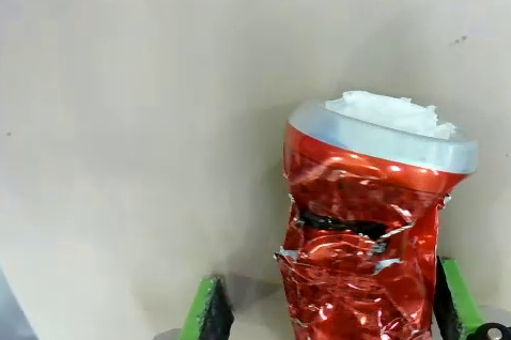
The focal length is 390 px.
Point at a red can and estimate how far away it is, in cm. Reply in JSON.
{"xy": [364, 272], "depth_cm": 9.3}
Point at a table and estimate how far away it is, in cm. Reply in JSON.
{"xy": [133, 78], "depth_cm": 12.1}
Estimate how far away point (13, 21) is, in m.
0.11
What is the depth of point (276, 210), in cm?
13.7
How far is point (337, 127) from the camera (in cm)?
8.3
